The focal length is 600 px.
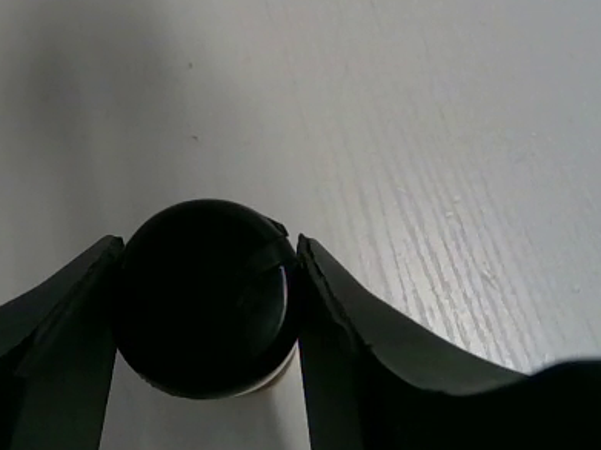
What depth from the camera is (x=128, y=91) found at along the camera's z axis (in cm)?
24.7

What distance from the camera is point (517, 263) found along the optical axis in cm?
22.5

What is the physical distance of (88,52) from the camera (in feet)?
0.827

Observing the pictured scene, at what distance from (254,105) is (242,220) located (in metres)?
0.128

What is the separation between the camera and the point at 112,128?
24.3cm

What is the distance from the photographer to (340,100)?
9.55 inches

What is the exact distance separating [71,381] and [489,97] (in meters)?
0.197

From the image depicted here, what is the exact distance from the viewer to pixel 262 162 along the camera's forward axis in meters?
0.237

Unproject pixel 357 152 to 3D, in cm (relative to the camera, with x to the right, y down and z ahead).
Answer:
(2.2, -2.8, 23.7)

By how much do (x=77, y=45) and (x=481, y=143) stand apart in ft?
0.574

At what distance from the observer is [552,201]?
230mm

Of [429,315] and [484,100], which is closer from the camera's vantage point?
[429,315]

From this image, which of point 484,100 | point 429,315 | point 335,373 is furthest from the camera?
point 484,100

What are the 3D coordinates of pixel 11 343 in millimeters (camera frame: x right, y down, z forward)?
(-39, 16, 79)

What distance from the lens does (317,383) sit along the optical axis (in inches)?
4.48

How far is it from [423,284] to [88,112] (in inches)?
5.95

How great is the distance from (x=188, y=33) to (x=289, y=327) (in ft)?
0.571

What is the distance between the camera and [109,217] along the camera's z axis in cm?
23.3

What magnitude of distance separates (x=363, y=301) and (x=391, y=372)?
0.104 ft

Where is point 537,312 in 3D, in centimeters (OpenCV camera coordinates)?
(8.2, 3.0, 22.0)

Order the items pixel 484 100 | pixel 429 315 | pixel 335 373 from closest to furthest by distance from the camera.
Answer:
pixel 335 373
pixel 429 315
pixel 484 100

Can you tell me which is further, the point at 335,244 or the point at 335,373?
the point at 335,244

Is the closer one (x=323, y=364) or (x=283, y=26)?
(x=323, y=364)
